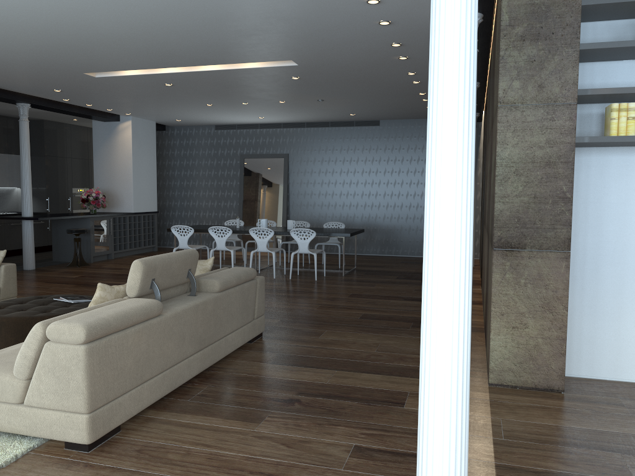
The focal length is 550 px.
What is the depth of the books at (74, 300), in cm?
518.6
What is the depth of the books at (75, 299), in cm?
520.2
